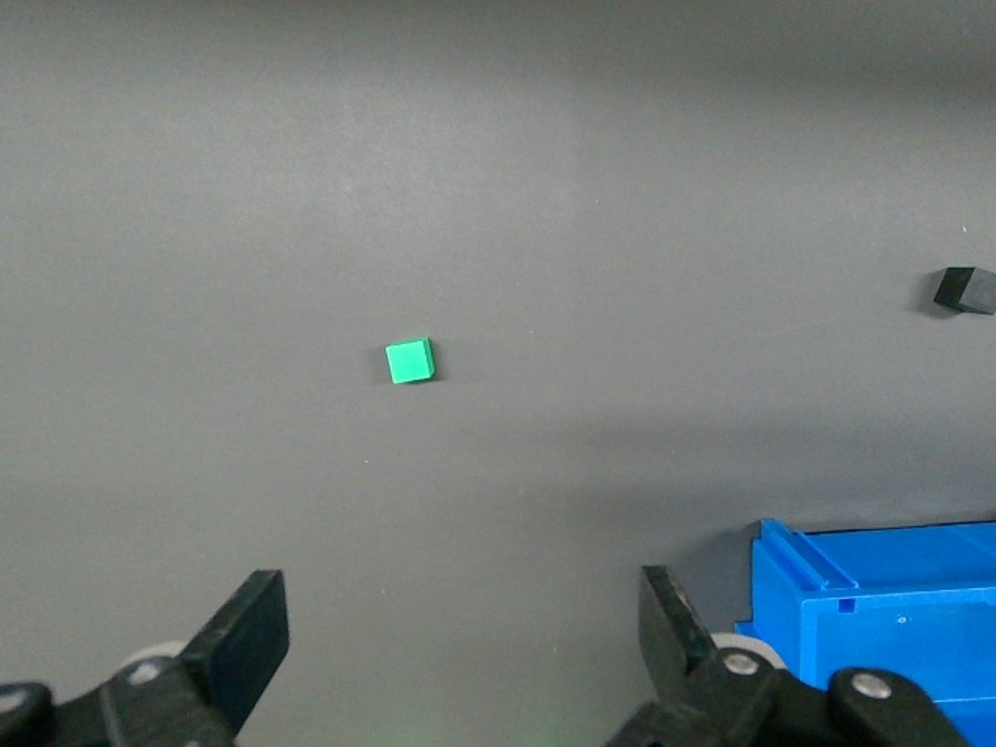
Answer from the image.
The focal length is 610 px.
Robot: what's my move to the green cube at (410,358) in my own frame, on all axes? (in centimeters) Reaching the green cube at (410,358) means the fingers travel 7.6cm to the left, 4.7cm up and 40.1cm forward.
